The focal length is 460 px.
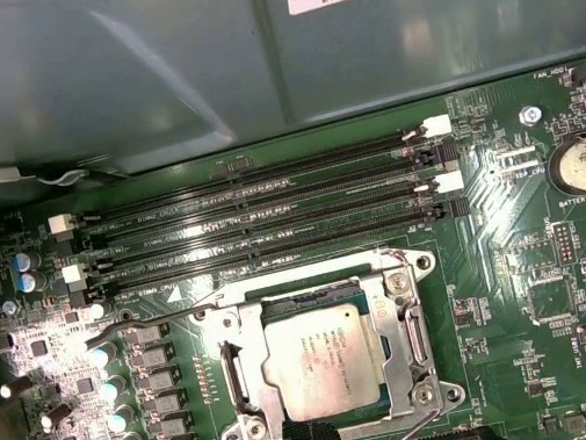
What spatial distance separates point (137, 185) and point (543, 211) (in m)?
0.164

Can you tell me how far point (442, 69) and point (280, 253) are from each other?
0.089 metres

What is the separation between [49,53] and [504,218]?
0.545 ft

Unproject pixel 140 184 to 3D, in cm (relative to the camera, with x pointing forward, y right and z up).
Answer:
(19.0, -6.4, 1.5)

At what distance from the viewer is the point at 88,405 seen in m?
0.193

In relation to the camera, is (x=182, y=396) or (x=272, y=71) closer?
(x=272, y=71)

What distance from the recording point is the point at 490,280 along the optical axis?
18.5 centimetres

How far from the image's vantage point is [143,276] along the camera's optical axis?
0.190m

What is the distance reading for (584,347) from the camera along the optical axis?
18.4cm

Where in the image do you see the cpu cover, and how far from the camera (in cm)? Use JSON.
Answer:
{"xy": [414, 333], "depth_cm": 18.0}

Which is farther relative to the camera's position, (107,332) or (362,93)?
(107,332)

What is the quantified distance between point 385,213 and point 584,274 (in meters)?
0.082

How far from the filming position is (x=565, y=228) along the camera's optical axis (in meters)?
0.183

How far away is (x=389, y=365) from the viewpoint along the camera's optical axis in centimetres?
18.0

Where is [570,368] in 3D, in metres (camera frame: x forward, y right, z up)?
(0.184, 0.111, -0.060)

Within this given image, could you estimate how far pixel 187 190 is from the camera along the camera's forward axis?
189mm

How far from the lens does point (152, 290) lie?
191 mm

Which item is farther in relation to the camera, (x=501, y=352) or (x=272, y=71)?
(x=501, y=352)
